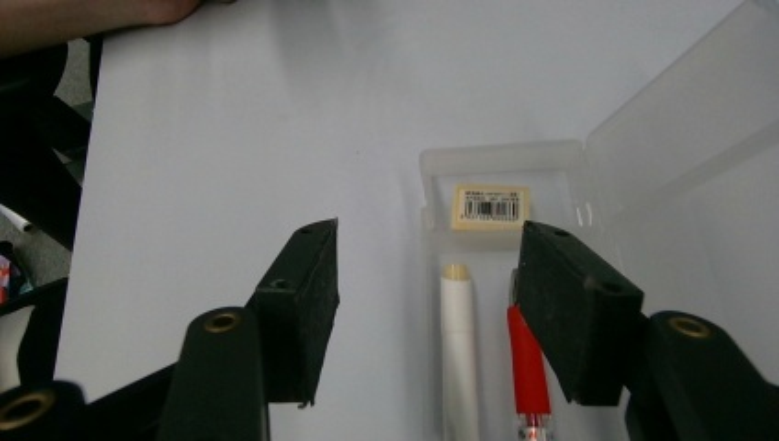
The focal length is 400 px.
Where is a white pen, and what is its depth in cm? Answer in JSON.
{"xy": [456, 350], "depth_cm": 15.7}
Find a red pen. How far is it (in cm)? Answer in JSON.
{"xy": [526, 362], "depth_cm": 14.5}
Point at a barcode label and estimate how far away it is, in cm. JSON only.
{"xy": [493, 203], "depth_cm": 17.4}
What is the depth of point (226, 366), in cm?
5.7
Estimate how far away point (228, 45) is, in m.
0.269
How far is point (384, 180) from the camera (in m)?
0.202
